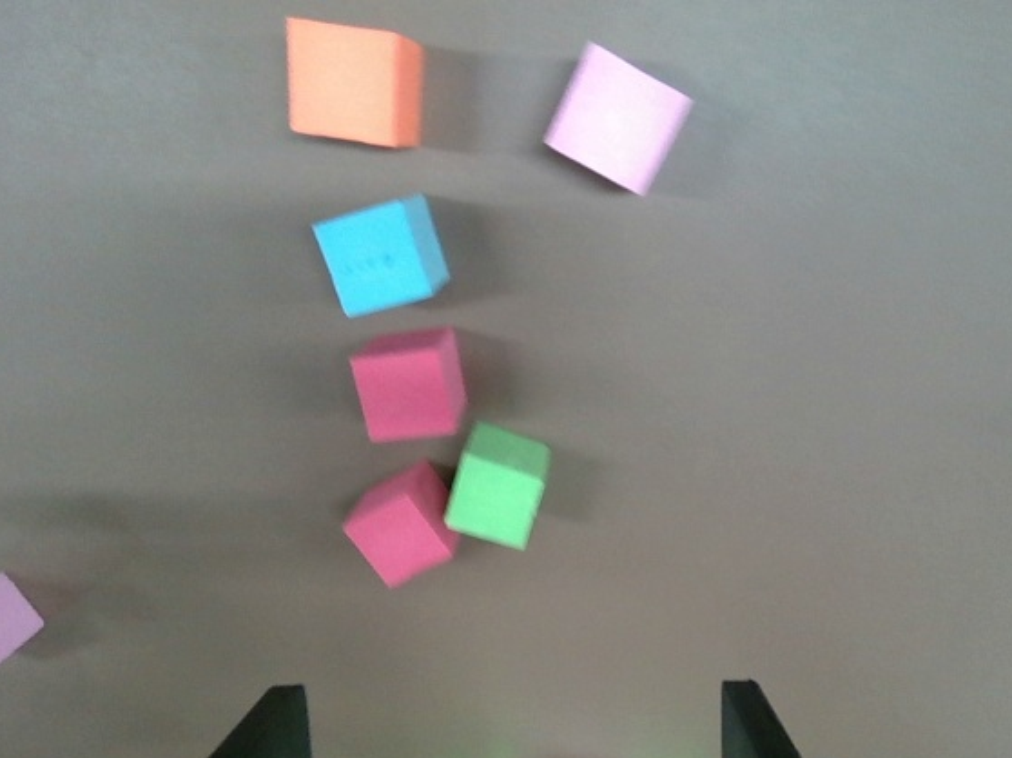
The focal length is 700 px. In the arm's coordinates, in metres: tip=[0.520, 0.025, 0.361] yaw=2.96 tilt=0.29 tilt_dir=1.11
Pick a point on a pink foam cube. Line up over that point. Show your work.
Pink foam cube: at (396, 524)
Spot straight below the gripper: (584, 325)
Error right in the image ≈ -0.133 m
Error up in the image ≈ -0.134 m
Image right, in the arm's axes = (cos(yaw), sin(yaw)) = (cos(2.96), sin(2.96)) = (-0.984, 0.181)
Image up, in the arm's axes = (-sin(yaw), cos(yaw)) = (-0.181, -0.984)
Move = error right · image right + error up · image up = -0.133 · (-0.984, 0.181) + (-0.134) · (-0.181, -0.984) = (0.155, 0.108) m
New position = tip + move = (0.520, 0.025) + (0.155, 0.108) = (0.675, 0.133) m
Distance to move = √(0.155² + 0.108²) = 0.189 m
Lined up before the move (within 0.02 m)? 0.189 ≥ 0.02, so no
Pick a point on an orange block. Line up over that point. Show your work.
Orange block: at (354, 77)
Spot straight below the gripper: (584, 325)
Error right in the image ≈ -0.127 m
Error up in the image ≈ 0.157 m
Image right, in the arm's axes = (cos(yaw), sin(yaw)) = (cos(2.96), sin(2.96)) = (-0.984, 0.181)
Image up, in the arm's axes = (-sin(yaw), cos(yaw)) = (-0.181, -0.984)
Move = error right · image right + error up · image up = -0.127 · (-0.984, 0.181) + 0.157 · (-0.181, -0.984) = (0.097, -0.177) m
New position = tip + move = (0.520, 0.025) + (0.097, -0.177) = (0.617, -0.152) m
Distance to move = √(0.097² + (-0.177)²) = 0.202 m
Lined up before the move (within 0.02 m)? 0.202 ≥ 0.02, so no
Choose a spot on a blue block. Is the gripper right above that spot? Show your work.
Blue block: at (383, 249)
Spot straight below the gripper: (584, 325)
Error right in the image ≈ -0.118 m
Error up in the image ≈ 0.063 m
Image right, in the arm's axes = (cos(yaw), sin(yaw)) = (cos(2.96), sin(2.96)) = (-0.984, 0.181)
Image up, in the arm's axes = (-sin(yaw), cos(yaw)) = (-0.181, -0.984)
Move = error right · image right + error up · image up = -0.118 · (-0.984, 0.181) + 0.063 · (-0.181, -0.984) = (0.105, -0.083) m
New position = tip + move = (0.520, 0.025) + (0.105, -0.083) = (0.625, -0.058) m
Distance to move = √(0.105² + (-0.083)²) = 0.134 m
Lined up (within 0.02 m)? 0.134 ≥ 0.02, so no
